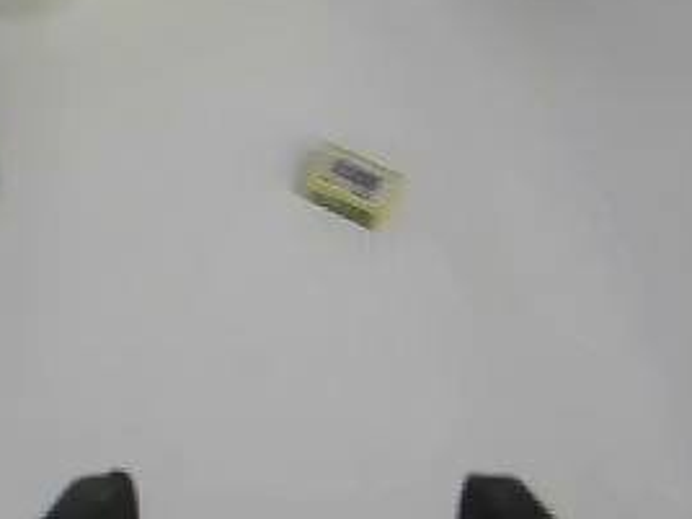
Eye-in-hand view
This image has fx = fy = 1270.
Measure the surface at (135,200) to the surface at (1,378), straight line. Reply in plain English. The actual distance between the surface at (135,200) and the surface at (1,378) is close to 83 mm.
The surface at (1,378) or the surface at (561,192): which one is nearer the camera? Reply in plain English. Of the surface at (1,378) and the surface at (561,192), the shallower in depth is the surface at (1,378).
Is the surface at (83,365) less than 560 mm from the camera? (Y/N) Y
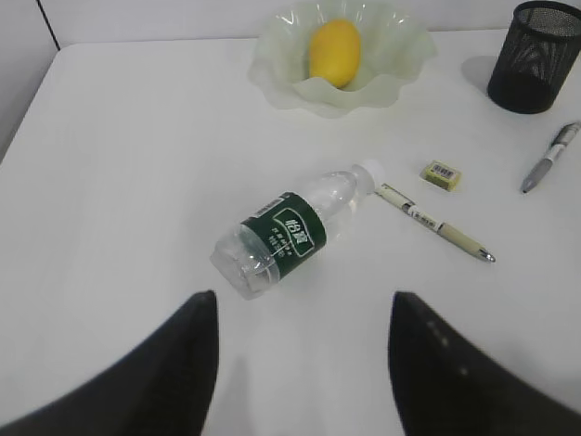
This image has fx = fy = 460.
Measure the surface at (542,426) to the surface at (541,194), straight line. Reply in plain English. The actual distance between the surface at (542,426) and the surface at (541,194) is close to 459 mm.
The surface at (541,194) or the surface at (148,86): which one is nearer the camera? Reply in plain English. Of the surface at (541,194) and the surface at (148,86), the shallower in depth is the surface at (541,194).
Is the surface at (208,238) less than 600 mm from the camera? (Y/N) Y
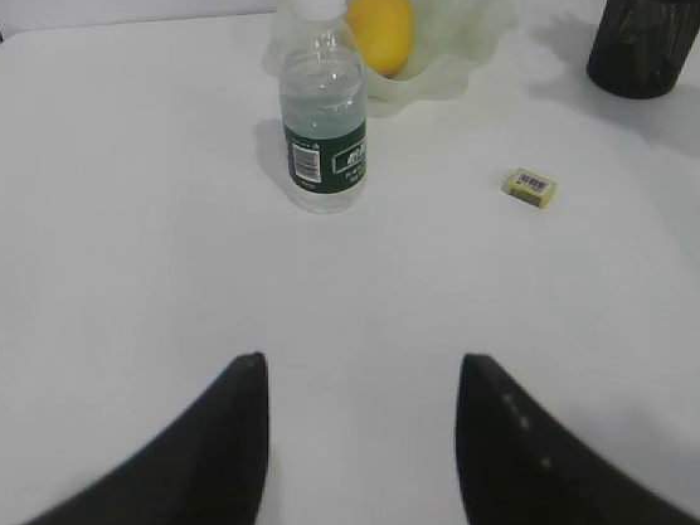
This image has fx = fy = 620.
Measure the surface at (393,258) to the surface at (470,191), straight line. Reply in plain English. The actual distance between the surface at (393,258) and the surface at (470,191) is close to 91 mm.
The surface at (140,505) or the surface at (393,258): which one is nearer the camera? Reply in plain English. Of the surface at (140,505) and the surface at (393,258), the shallower in depth is the surface at (140,505).
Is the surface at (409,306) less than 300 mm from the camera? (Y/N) N
